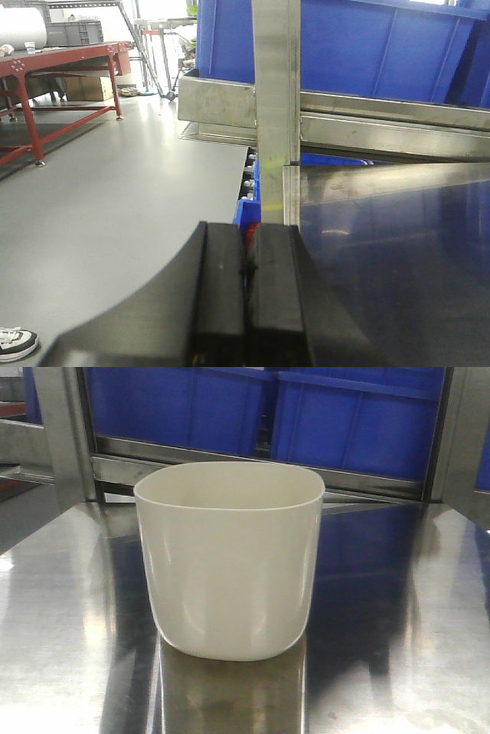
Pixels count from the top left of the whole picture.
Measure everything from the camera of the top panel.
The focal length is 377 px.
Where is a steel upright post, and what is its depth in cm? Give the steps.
Location: (276, 100)
Edges: (256, 111), (299, 111)
Span in pixels = 299 - 256 = 43 px
True span: about 6.0 cm
Depth = focal length * true span / span in pixels = 377 * 6.0 / 43 = 52.6 cm
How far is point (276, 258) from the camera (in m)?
0.10
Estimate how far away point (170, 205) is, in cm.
235.9
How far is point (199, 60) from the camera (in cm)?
72.3
